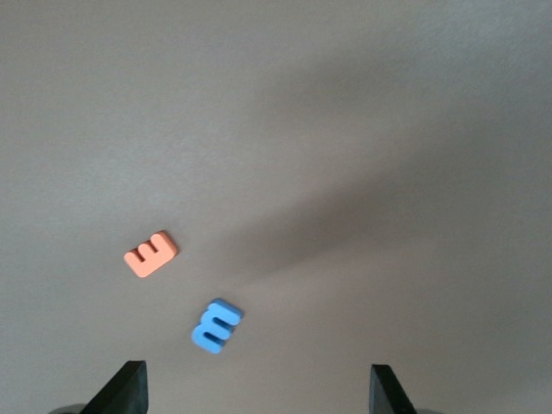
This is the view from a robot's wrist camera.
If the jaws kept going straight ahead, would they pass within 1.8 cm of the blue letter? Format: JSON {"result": false}
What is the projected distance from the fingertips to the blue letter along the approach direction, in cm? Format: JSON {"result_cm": 10.5}
